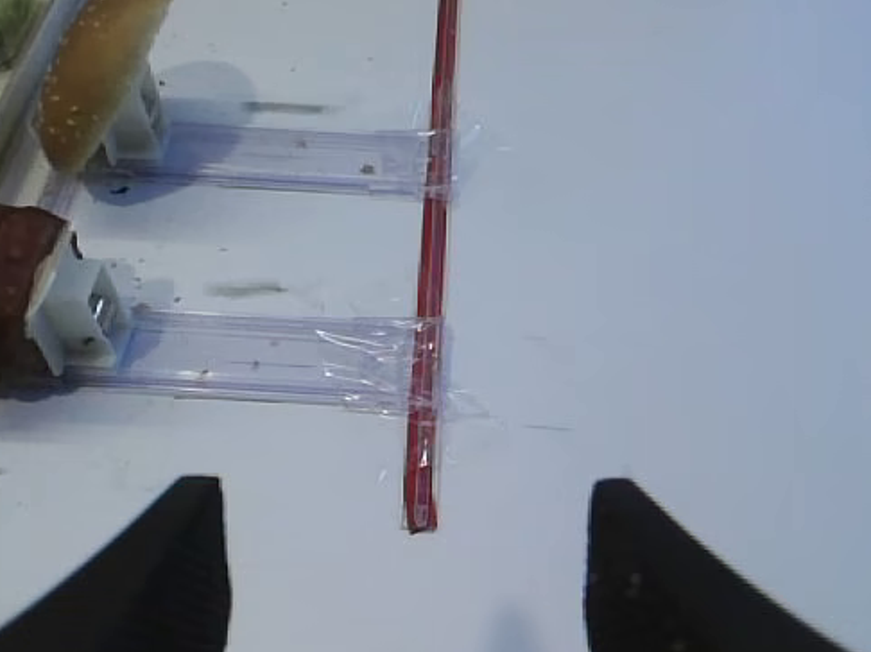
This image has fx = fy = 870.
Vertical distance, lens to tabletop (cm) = 28.7
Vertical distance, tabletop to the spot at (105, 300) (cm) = 3.0
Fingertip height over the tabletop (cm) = 17.2
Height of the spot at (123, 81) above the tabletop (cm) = 7.0
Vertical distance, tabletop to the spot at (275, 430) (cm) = 0.0
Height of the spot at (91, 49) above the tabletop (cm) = 7.6
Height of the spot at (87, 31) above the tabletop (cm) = 7.8
